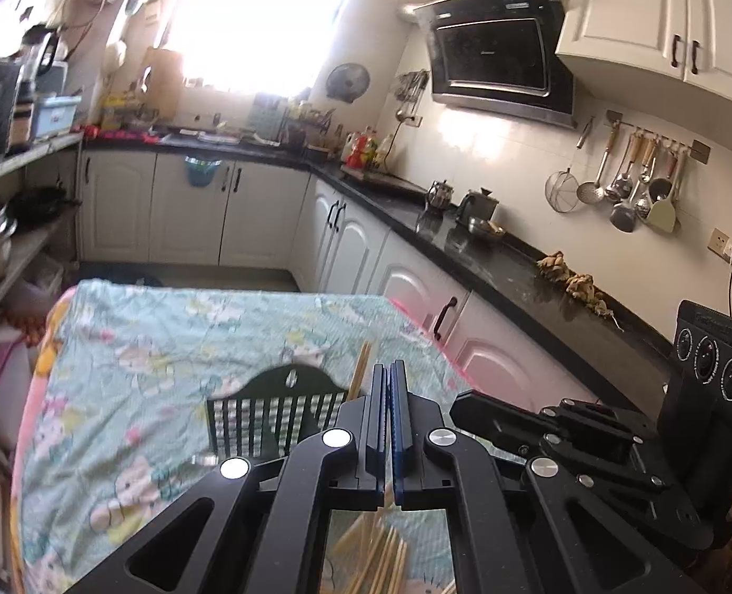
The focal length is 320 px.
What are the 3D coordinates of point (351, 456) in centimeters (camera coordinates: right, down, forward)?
(-0.4, 4.0, 7.5)

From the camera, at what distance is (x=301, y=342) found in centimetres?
57.5

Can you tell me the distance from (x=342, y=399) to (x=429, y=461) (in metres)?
0.289

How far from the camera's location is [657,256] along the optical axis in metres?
0.715

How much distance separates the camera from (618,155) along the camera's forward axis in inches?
31.51

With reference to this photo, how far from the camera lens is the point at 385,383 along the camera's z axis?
10.9cm

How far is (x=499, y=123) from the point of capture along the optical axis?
1.250 m

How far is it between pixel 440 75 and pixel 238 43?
1288 mm

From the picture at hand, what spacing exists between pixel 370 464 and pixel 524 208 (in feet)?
4.364

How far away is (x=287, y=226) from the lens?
172.1 centimetres

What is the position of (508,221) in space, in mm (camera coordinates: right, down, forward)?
(591, -321, 1242)

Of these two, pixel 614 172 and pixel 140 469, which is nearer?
pixel 140 469

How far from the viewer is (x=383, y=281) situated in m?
1.046

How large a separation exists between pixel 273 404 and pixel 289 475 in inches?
10.50

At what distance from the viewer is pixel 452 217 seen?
1348 mm

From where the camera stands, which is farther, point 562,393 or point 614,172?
point 614,172

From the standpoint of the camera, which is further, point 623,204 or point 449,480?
point 623,204

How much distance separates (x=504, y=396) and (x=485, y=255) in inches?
16.76

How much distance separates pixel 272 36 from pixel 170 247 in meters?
1.492

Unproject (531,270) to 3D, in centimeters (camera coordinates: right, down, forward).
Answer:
(53.3, -8.7, 95.0)

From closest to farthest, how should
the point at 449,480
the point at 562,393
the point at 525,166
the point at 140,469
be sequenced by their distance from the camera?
the point at 449,480, the point at 140,469, the point at 562,393, the point at 525,166

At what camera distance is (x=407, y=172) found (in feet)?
5.977

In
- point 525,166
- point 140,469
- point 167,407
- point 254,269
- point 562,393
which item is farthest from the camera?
point 254,269
